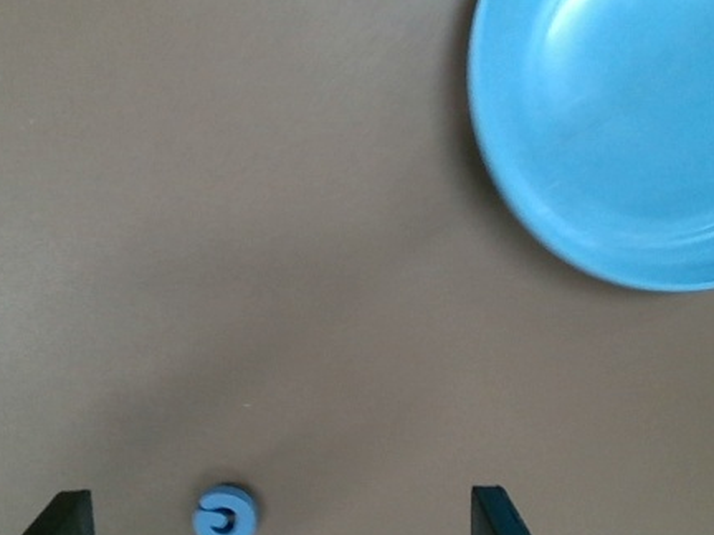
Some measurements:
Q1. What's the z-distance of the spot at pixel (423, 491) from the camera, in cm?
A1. 33.6 centimetres

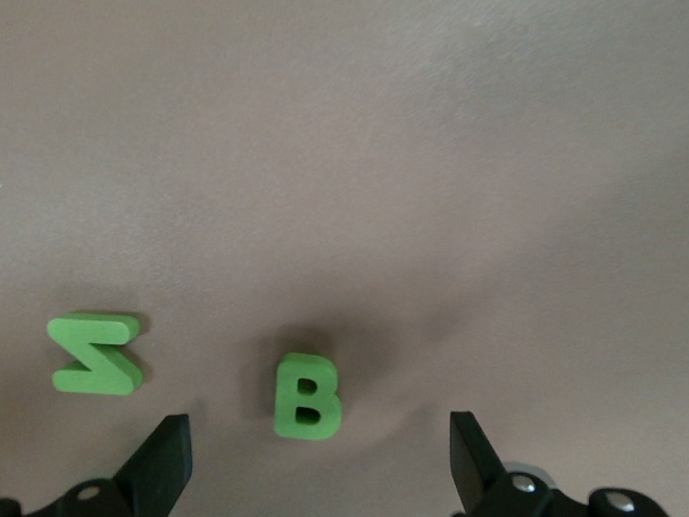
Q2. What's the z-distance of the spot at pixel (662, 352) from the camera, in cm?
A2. 16.0 centimetres

